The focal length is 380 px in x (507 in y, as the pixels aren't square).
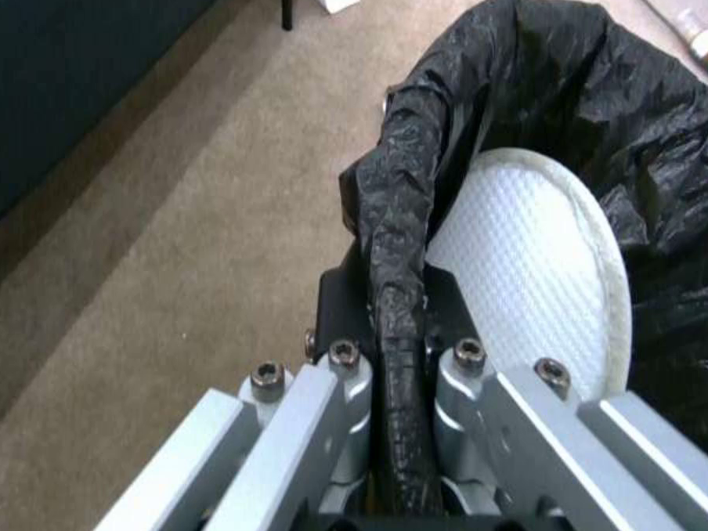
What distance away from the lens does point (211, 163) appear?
661mm

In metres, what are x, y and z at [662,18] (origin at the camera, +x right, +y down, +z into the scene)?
(0.892, -0.536, 1.116)

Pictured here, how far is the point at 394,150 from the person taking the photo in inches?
4.75

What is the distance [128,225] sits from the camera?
58.4cm

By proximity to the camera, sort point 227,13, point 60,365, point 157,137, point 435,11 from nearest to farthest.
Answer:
point 60,365 → point 157,137 → point 227,13 → point 435,11

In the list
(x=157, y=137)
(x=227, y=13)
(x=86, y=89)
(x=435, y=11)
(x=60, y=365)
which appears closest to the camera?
(x=86, y=89)

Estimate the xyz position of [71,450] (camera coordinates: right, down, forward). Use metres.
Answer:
(-0.337, 0.166, 0.446)

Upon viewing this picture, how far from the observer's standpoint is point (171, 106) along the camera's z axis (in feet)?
2.309

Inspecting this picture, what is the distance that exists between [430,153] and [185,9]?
535 millimetres

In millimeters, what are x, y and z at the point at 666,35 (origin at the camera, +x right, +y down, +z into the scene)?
(867, -478, 1072)

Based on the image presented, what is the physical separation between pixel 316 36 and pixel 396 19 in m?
0.212

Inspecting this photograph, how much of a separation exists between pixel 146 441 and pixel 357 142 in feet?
1.656

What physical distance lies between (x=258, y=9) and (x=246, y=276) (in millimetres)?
540

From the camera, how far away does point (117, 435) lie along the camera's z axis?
0.460 m

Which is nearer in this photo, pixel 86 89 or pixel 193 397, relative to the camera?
pixel 86 89

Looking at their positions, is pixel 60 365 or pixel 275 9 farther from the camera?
pixel 275 9

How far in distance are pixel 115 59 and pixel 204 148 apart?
0.231 metres

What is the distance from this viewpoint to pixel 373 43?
87.3 centimetres

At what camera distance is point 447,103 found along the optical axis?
130 mm

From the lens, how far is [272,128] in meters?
0.717

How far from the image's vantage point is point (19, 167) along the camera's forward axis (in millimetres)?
380

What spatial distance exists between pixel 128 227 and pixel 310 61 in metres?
0.447

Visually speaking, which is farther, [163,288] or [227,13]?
[227,13]
